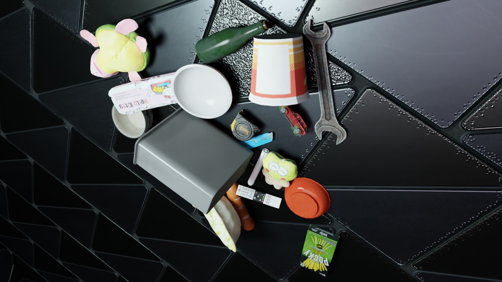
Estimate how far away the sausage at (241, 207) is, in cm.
102.8
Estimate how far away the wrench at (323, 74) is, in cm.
74.7
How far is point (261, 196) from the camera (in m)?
0.971
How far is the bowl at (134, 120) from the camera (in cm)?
101.4
